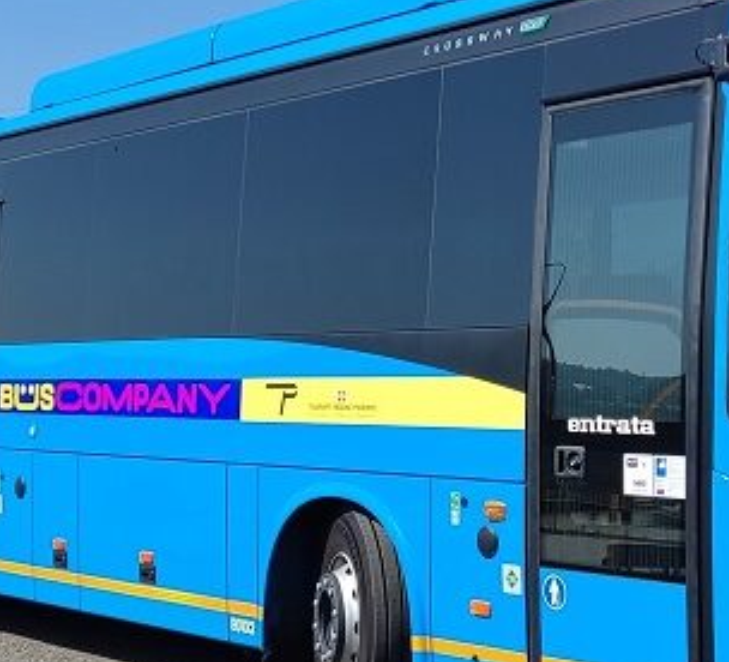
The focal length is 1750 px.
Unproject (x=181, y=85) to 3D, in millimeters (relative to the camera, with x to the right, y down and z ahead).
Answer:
(-1062, -1432, 10347)

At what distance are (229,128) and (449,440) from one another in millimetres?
2809

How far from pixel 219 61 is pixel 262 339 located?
6.11 ft

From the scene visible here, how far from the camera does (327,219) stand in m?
8.90

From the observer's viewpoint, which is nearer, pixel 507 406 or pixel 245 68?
pixel 507 406

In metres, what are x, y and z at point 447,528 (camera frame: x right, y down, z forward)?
(0.37, 0.88, 7.79)

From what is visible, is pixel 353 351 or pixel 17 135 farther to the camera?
pixel 17 135

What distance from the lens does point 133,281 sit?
10.5m

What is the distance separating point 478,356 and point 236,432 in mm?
2166

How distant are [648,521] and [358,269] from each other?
2.44 m

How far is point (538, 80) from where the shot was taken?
7589 millimetres

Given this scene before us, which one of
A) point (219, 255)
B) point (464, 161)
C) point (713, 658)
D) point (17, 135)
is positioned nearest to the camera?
point (713, 658)

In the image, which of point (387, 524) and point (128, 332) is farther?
point (128, 332)

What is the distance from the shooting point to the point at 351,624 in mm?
8427

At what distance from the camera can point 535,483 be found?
7.25m

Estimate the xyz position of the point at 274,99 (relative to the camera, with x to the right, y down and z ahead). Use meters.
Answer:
(-0.48, -1.24, 9.49)

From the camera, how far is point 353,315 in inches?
338

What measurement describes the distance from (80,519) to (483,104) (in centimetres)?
425

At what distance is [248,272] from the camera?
9.45 meters

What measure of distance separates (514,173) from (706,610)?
221cm

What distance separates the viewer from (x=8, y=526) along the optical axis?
38.0 ft

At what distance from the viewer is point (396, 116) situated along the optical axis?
853 cm

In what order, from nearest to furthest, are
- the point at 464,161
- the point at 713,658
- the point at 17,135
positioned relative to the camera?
1. the point at 713,658
2. the point at 464,161
3. the point at 17,135
